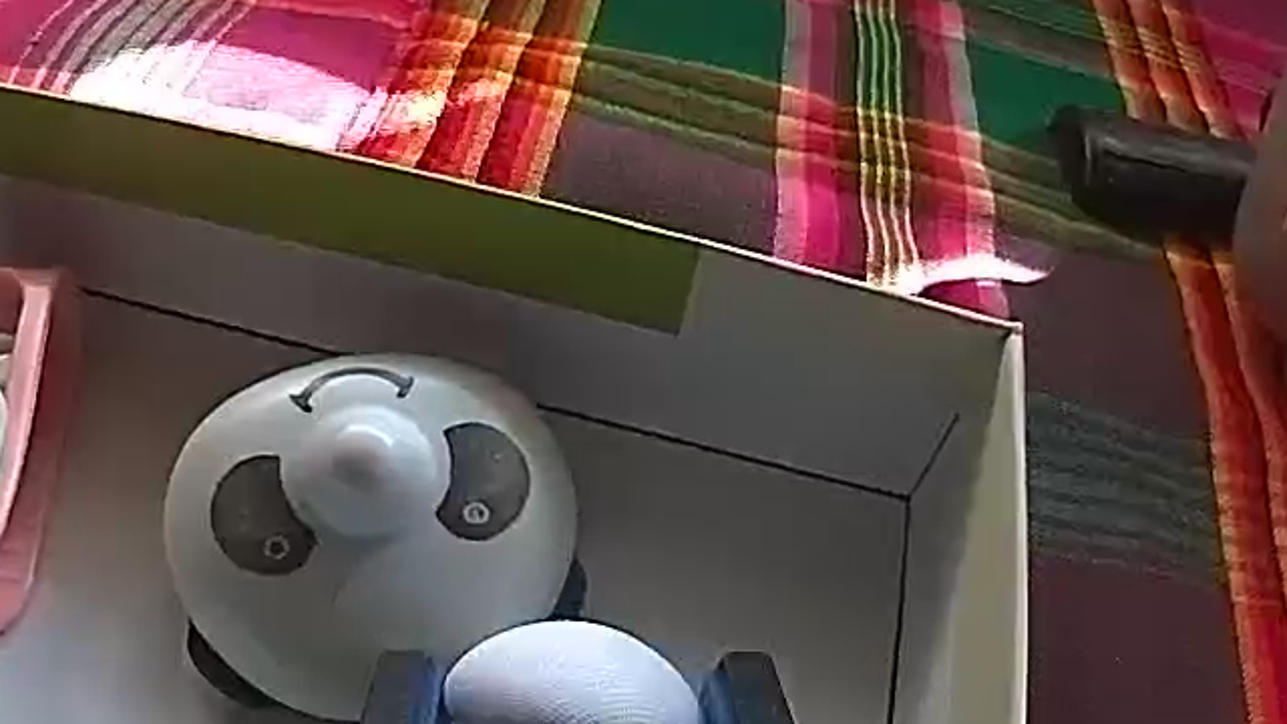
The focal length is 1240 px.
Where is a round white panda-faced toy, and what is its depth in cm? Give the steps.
Location: (366, 521)
Edges: (186, 617), (546, 417)
Size in the image = √((546 − 186)² + (617 − 417)²) = 412 px
True size ≈ 4.5 cm
Distance from the camera = focal length × true size / size in the image = 1240 × 4.5 / 412 = 13.5 cm
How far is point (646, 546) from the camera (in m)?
0.15
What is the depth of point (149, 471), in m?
0.15
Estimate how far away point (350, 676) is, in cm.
12.6
